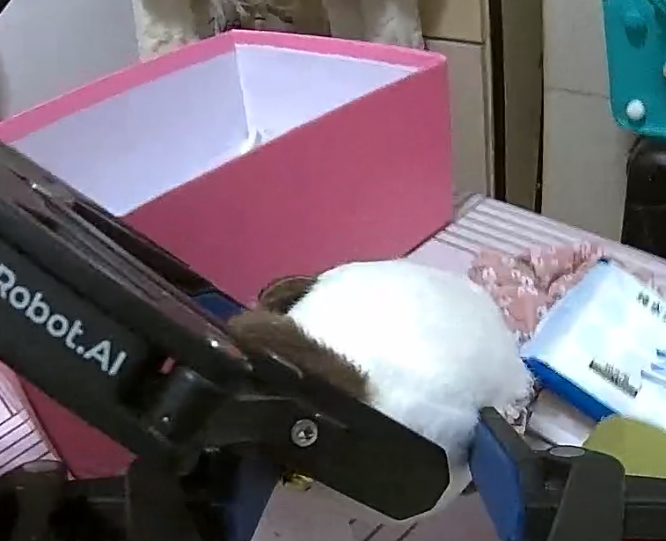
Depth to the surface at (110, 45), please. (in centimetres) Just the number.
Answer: 151
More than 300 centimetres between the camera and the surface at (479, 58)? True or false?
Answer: False.
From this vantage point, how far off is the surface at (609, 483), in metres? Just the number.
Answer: 0.09
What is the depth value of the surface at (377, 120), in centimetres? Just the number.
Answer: 34
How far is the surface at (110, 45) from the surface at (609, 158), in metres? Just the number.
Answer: 1.19
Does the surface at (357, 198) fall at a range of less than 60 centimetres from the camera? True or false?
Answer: True.
